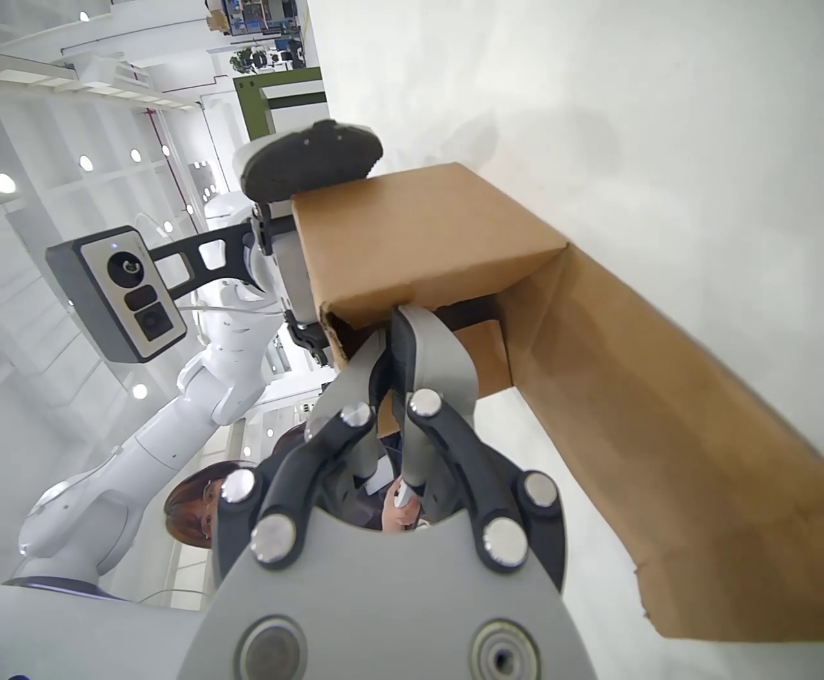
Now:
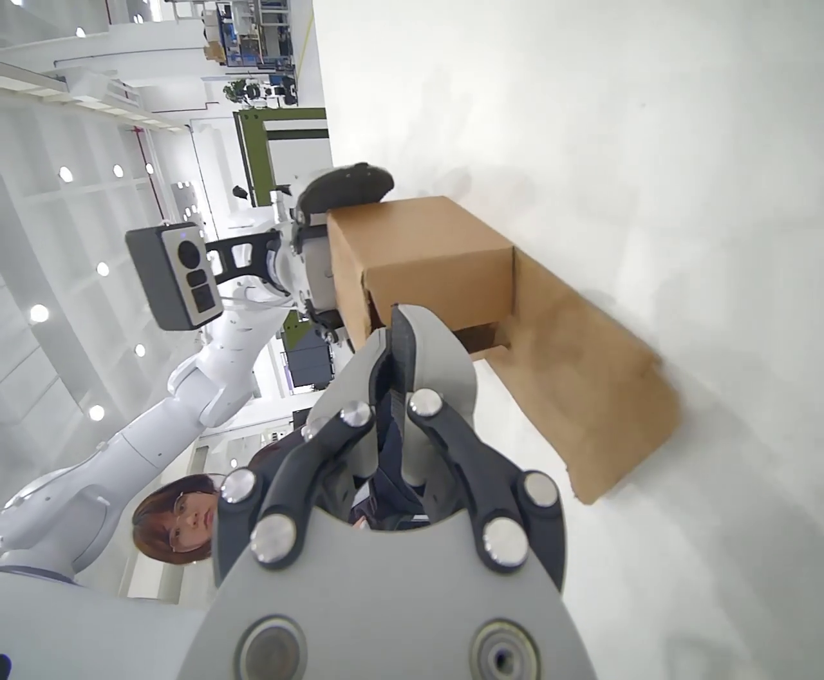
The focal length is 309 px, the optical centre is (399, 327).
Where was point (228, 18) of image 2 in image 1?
out of view
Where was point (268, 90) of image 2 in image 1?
[274, 56]
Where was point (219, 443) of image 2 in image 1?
[255, 415]
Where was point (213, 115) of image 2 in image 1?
[223, 89]
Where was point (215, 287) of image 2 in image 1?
[171, 303]
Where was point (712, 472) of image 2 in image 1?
out of view
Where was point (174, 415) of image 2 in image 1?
[185, 415]
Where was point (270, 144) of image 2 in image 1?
[273, 114]
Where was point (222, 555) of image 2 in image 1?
on the gripper
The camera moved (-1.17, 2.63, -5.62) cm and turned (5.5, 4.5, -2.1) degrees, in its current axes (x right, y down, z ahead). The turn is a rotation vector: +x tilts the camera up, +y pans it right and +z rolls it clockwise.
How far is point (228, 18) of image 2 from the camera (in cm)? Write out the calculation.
Same point in image 1: out of view, so can't triangulate
Depth ≈ 410.7 cm
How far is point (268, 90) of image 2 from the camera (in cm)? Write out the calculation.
Same point in image 1: (274, 56)
Lens distortion: too large to triangulate
Depth ≈ 451.9 cm
